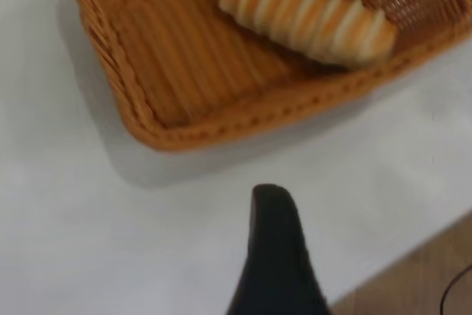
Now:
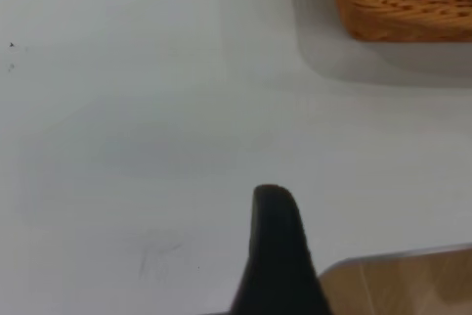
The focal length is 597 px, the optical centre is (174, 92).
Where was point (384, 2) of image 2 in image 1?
[180, 137]
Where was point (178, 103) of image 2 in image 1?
[4, 284]
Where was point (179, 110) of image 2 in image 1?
[8, 292]
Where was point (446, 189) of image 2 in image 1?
hidden
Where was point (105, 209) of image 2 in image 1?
out of view
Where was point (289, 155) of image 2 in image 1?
[137, 295]
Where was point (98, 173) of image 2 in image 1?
out of view
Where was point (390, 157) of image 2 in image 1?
[231, 257]
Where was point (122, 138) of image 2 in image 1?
out of view
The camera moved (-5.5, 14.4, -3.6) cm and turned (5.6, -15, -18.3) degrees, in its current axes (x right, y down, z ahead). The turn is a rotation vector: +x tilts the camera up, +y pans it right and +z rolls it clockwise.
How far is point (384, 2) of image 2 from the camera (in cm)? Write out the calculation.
In image 1: (180, 137)
Lens distortion: small
With the camera's turn undone = (180, 137) rotated by (-5.6, 15, 18.3) degrees = (314, 223)
Shift in y = 223 - 2 = 221 px
Pixels from centre = 223 - 92 = 131 px
Depth = (focal length * move down - pixels from centre * move ahead) / shift = (597 * 14.4 - 131 * (-3.6)) / 221 = (8596.8 - (-471.6)) / 221 = 9068.4 / 221 = 41.0 cm
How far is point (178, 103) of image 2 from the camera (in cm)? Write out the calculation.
In image 1: (4, 284)
Lens distortion: small
With the camera's turn undone = (4, 284) rotated by (-5.6, 15, 18.3) degrees = (100, 300)
Shift in y = 300 - 103 = 197 px
Pixels from centre = 300 - 92 = 208 px
Depth = (focal length * move down - pixels from centre * move ahead) / shift = (597 * 14.4 - 208 * (-3.6)) / 197 = (8596.8 - (-748.8)) / 197 = 9345.6 / 197 = 47.4 cm
